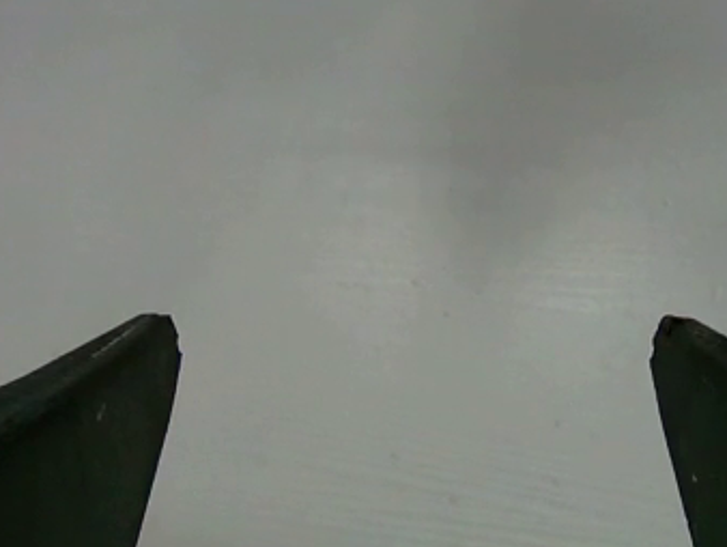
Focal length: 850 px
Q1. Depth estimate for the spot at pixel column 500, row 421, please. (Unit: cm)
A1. 40.1

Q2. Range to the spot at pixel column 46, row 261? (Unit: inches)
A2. 21.4

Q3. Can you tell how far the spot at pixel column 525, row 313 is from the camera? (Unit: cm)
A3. 41.1

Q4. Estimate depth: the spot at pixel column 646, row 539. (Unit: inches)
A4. 14.2

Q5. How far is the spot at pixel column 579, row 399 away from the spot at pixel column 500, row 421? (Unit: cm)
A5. 3.9

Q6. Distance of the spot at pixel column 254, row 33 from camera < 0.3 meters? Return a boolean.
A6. false

